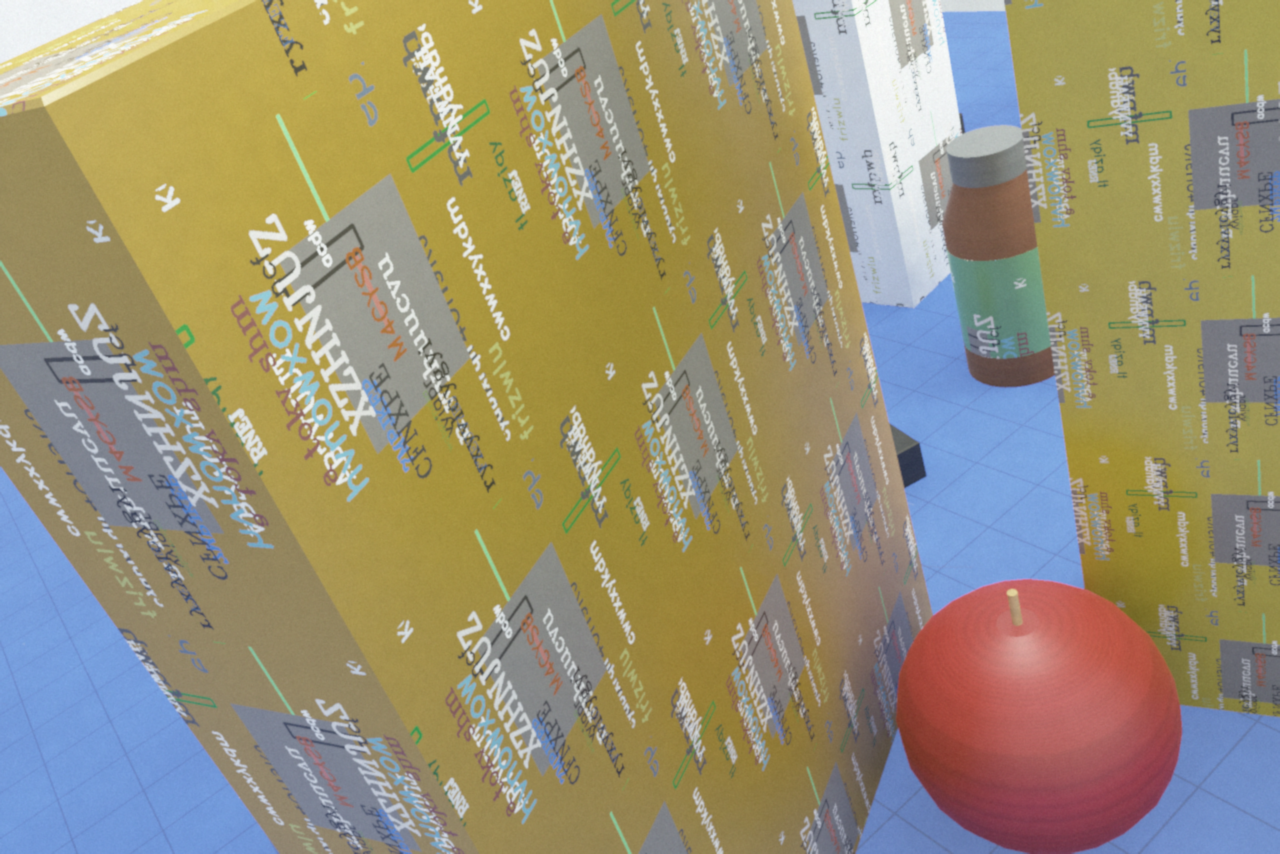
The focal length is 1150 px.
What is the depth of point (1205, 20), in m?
0.23
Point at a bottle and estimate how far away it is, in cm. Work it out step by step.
Position in the image: (996, 259)
Opposite edges: (975, 129), (1010, 387)
Span in the image = sqrt((1010 - 975)^2 + (387 - 129)^2) = 260 px
True span ≈ 11.0 cm
Depth = focal length * true span / span in the image = 1150 * 11.0 / 260 = 48.7 cm
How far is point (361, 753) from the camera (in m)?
0.18
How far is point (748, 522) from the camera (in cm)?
26.5
